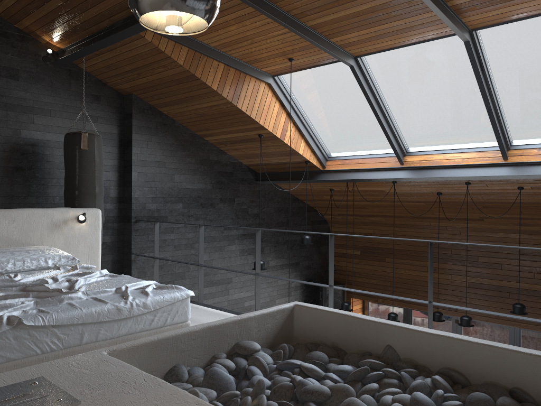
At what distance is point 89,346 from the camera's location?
250cm

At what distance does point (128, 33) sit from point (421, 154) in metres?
3.90

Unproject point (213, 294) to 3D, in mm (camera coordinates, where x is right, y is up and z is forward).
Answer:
(-911, -1472, 7446)

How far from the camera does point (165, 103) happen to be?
6407 mm

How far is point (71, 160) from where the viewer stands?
520cm

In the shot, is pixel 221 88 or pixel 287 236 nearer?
pixel 221 88

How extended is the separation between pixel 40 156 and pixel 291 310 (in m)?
4.22

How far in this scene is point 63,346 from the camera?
7.88ft

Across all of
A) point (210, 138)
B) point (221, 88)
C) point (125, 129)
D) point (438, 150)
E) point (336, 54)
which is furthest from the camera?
point (210, 138)

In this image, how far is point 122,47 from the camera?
17.2ft

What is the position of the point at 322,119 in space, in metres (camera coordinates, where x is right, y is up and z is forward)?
(0.75, 1.18, 6.71)

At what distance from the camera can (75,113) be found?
5.98m

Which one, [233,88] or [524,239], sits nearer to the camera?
[233,88]

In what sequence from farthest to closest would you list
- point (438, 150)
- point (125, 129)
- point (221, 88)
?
point (125, 129) → point (438, 150) → point (221, 88)

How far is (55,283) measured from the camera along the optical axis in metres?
3.09

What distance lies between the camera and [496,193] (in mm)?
6323

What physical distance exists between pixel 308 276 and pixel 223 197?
8.93ft

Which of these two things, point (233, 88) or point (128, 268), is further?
point (128, 268)

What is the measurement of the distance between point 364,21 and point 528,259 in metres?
4.87

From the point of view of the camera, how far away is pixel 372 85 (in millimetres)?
5698

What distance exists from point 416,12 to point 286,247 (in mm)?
5238

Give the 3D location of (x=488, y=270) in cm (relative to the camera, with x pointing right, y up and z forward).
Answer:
(357, -112, 766)

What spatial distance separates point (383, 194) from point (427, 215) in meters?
0.98
